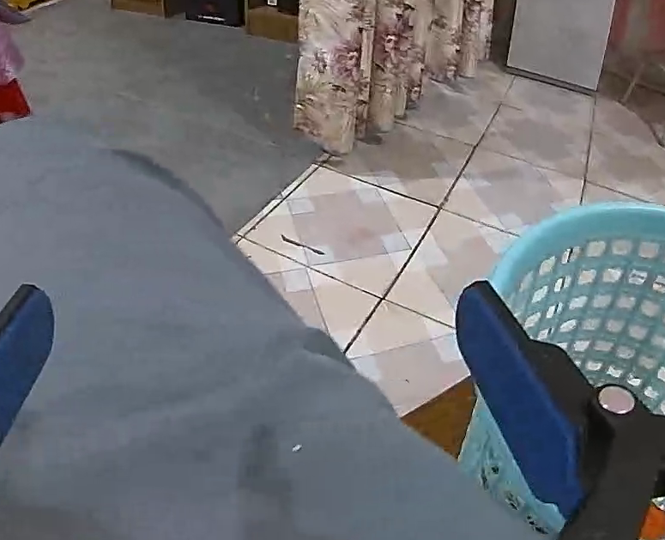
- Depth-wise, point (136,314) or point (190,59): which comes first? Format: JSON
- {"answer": "point (136,314)"}
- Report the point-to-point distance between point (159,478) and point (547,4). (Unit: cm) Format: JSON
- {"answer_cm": 176.2}
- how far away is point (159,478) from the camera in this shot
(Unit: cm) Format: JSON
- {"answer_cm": 19.2}
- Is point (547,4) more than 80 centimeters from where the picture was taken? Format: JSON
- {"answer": true}
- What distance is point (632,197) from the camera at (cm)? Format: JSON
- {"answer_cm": 118.4}
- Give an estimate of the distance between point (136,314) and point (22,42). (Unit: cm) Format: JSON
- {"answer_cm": 217.3}
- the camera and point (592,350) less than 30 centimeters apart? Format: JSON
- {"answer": false}
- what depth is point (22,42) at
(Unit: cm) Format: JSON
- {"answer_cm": 179.9}
